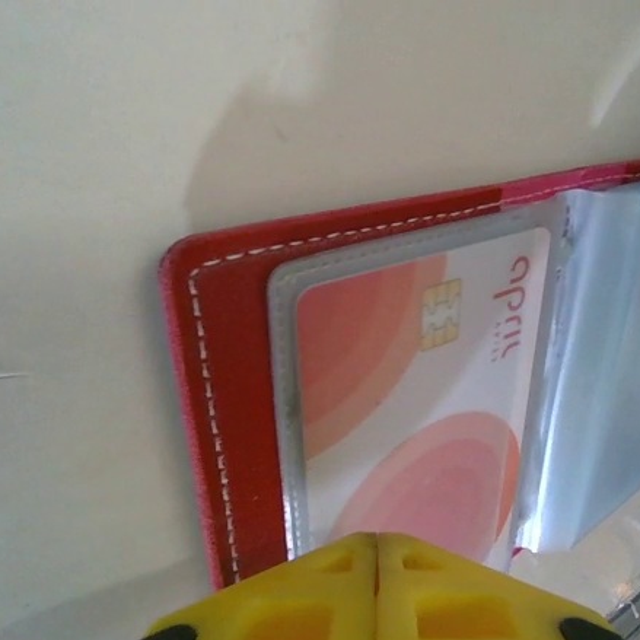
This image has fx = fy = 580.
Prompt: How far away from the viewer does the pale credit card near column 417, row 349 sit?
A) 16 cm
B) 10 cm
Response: B

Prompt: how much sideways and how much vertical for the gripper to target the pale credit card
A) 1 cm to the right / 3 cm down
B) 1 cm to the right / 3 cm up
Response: B

